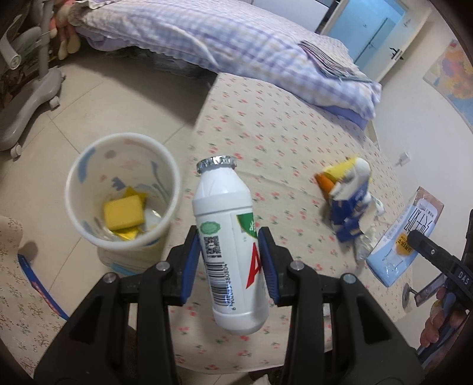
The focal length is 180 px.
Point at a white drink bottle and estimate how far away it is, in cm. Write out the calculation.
Location: (222, 203)
Endpoints: (201, 250), (257, 241)
Size in pixels = sqrt((257 - 201)**2 + (250 - 241)**2) = 57 px
Real size ~ 3.3 cm
Distance from the camera = focal length * real size / size in pixels = 180 * 3.3 / 57 = 10.4 cm
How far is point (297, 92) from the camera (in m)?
0.436
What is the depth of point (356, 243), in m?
0.271
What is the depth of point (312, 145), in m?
0.364
